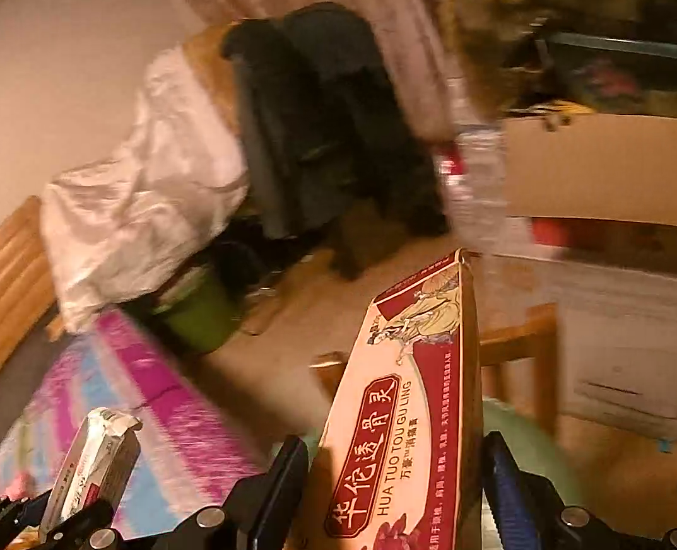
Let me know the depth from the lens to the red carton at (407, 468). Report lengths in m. 0.091
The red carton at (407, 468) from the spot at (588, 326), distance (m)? 0.597
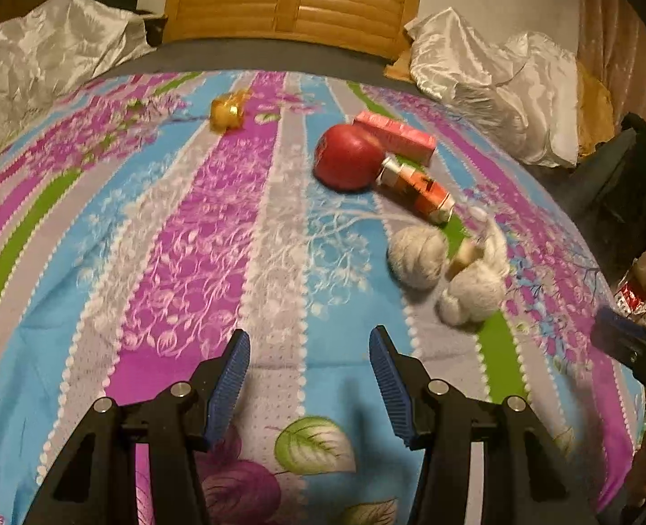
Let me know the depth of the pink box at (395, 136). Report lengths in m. 0.379
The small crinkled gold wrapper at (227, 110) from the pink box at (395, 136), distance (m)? 0.249
